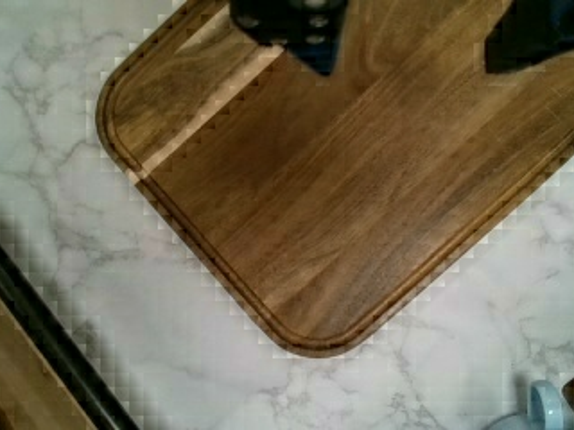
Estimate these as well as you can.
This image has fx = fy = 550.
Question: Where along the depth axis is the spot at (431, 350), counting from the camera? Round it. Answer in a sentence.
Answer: The spot at (431, 350) appears at a camera distance of 45 centimeters.

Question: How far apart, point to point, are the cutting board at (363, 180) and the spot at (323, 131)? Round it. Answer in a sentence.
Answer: A string stretched from the cutting board at (363, 180) to the spot at (323, 131) would measure 5 centimeters.

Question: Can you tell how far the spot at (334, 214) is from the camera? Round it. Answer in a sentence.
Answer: The distance between the lens and the spot at (334, 214) is 45 centimeters.

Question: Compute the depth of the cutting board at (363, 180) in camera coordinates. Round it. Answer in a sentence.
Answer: The distance from the camera to the cutting board at (363, 180) is 45 centimeters.

